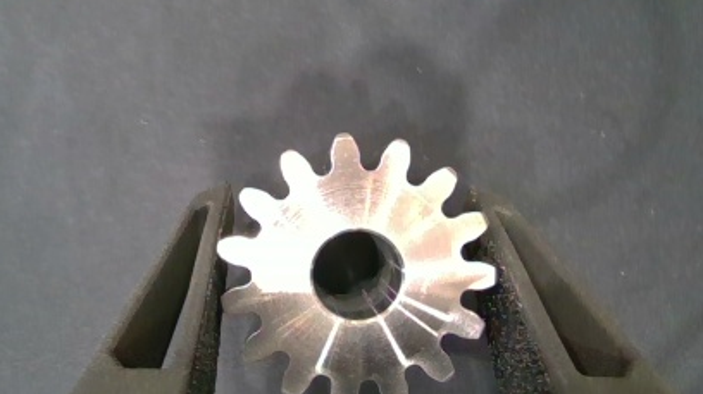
**Question:** Find the distance between the spot at (x=81, y=102) and the camera. In inches, please. A rough figure will do. Just the number.
**Answer:** 5

**Question:** For my depth test, please say which of the spot at (x=180, y=344) and the spot at (x=545, y=112) is the farther object.
**Answer:** spot at (x=545, y=112)

**Question:** Find the distance between the spot at (x=6, y=274) and the camera. In inches, please. A rough figure will do. Just the number.
**Answer:** 5

**Question:** Please identify which of the spot at (x=309, y=66) and the spot at (x=304, y=350) is nearest the camera.
**Answer:** spot at (x=304, y=350)

